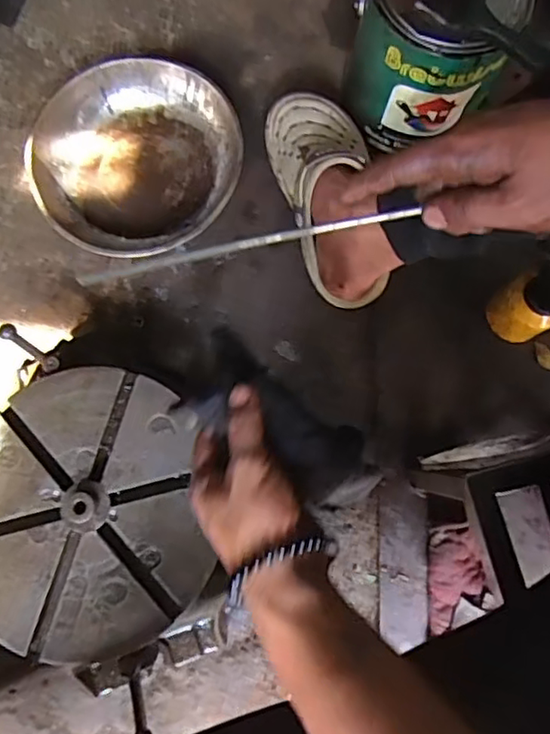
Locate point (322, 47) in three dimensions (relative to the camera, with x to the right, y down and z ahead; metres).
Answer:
(0.069, -0.456, 0.812)

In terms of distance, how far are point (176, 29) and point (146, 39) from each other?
1.84 inches

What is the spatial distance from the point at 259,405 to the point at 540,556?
1.413 feet

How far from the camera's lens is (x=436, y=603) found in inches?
25.07

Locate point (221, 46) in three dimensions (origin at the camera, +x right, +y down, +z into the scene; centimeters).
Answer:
(-7.8, -46.7, 82.6)

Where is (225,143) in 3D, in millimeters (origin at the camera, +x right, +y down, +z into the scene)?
(-64, -287, 741)

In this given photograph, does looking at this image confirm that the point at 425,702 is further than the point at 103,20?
No

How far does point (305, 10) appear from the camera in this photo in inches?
32.42

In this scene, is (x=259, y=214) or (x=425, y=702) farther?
(x=259, y=214)

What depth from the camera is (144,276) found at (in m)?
0.726

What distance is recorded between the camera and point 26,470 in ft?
1.856

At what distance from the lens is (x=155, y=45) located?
830 mm

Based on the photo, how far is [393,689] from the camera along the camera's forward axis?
0.314 metres

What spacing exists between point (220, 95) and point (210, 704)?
0.678 m

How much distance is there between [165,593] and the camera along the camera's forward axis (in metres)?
0.548

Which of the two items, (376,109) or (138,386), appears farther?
(376,109)

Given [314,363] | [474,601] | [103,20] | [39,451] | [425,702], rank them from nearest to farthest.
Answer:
[425,702]
[39,451]
[474,601]
[314,363]
[103,20]

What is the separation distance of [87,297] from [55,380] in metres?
0.176

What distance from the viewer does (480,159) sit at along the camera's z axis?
285mm

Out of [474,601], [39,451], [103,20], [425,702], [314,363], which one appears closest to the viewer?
[425,702]

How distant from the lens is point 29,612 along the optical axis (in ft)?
1.790

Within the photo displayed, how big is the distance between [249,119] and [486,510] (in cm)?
59.3

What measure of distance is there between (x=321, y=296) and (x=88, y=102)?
399 millimetres
